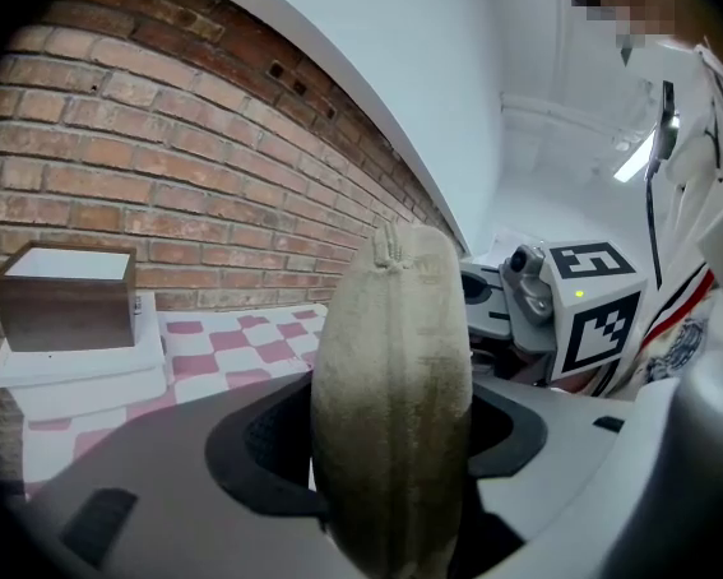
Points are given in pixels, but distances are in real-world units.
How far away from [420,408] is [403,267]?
5.7cm

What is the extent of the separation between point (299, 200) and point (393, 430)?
22.71 inches

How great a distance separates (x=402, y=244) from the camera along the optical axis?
0.08 meters

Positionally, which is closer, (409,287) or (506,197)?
(409,287)

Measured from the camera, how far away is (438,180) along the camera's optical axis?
2.580 feet

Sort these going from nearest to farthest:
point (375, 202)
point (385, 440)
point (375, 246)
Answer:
point (385, 440) → point (375, 246) → point (375, 202)

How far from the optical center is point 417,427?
0.209ft

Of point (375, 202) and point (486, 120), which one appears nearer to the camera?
point (375, 202)

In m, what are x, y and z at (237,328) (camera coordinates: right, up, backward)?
(-0.315, -0.101, -0.449)

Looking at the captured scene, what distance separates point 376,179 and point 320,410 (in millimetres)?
795

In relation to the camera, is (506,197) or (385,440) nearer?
(385,440)

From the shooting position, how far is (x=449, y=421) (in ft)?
0.20

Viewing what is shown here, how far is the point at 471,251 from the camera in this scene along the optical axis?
7.454 ft

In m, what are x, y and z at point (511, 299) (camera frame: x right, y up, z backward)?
(0.110, -0.008, -0.119)

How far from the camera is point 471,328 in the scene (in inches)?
4.60

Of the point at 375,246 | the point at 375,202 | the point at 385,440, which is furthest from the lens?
the point at 375,202

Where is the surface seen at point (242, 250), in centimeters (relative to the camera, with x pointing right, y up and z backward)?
(-30.9, 9.8, -45.8)

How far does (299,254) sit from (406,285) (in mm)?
578

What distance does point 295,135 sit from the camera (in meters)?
0.40

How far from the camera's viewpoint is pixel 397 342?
0.07 m

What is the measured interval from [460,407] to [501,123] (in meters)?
2.45

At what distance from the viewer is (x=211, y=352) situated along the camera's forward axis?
0.34 metres
